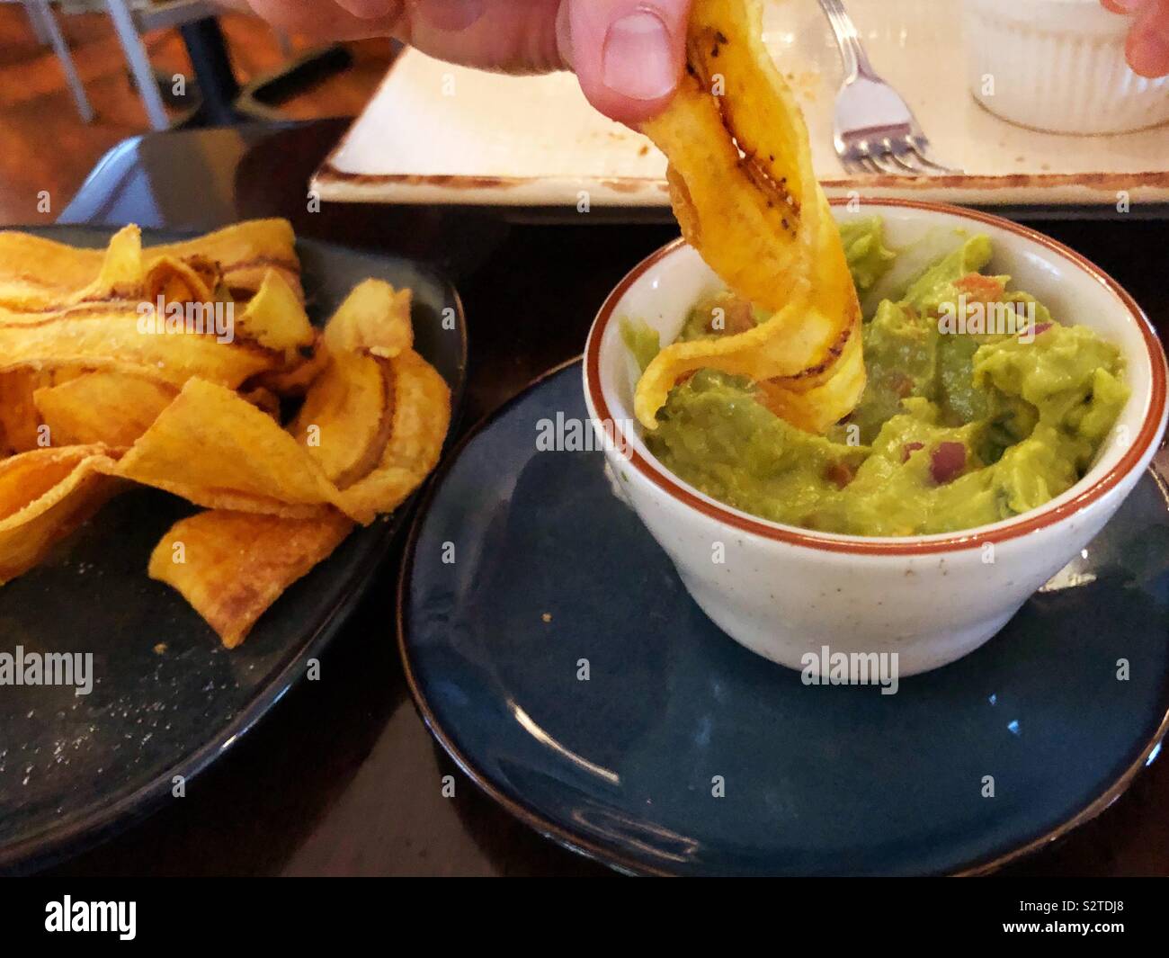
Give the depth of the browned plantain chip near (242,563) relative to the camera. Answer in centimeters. about 25.7 centimeters
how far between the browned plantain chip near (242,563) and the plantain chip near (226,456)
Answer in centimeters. about 1.9 centimeters
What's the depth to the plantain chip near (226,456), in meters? about 0.260 meters
